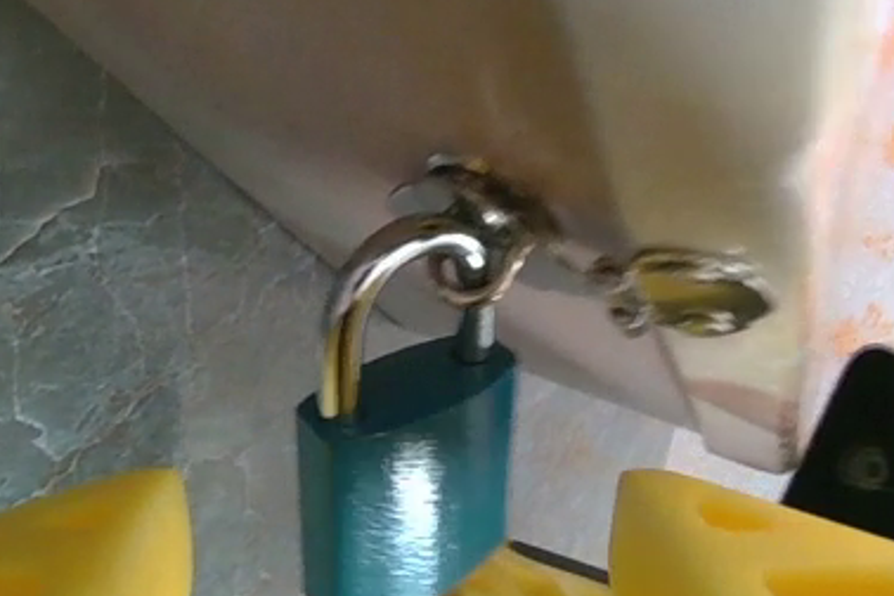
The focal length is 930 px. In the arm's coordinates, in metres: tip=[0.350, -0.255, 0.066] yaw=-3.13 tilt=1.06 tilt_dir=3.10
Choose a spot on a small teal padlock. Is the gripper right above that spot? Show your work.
Small teal padlock: at (405, 474)
Where the gripper would land: (372, 502)
Offset right in the image: about 0.001 m
Offset up in the image: about 0.004 m
Image right, in the arm's axes = (cos(yaw), sin(yaw)) = (cos(-3.13), sin(-3.13)) = (-1.000, -0.012)
Image up, in the arm's axes = (-sin(yaw), cos(yaw)) = (0.012, -1.000)
Move = offset right * image right + offset up * image up = 0.001 * (-1.000, -0.012) + 0.004 * (0.012, -1.000) = (-0.001, -0.004) m
Goal = tip + move = (0.350, -0.255) + (-0.001, -0.004) = (0.349, -0.259) m
Length of the move = sqrt((-0.001)^2 + (-0.004)^2) = 0.004 m
Lined up (within 0.02 m)? 0.004 < 0.02, so yes
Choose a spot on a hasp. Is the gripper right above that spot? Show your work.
Hasp: at (471, 221)
Where the gripper would land: (372, 502)
Offset right in the image: about 0.010 m
Offset up in the image: about 0.030 m
Image right, in the arm's axes = (cos(yaw), sin(yaw)) = (cos(-3.13), sin(-3.13)) = (-1.000, -0.012)
Image up, in the arm's axes = (-sin(yaw), cos(yaw)) = (0.012, -1.000)
Move = offset right * image right + offset up * image up = 0.010 * (-1.000, -0.012) + 0.030 * (0.012, -1.000) = (-0.010, -0.030) m
Goal = tip + move = (0.350, -0.255) + (-0.010, -0.030) = (0.340, -0.285) m
Length of the move = sqrt((-0.010)^2 + (-0.030)^2) = 0.032 m
Lined up (within 0.02 m)? 0.032 >= 0.02, so no
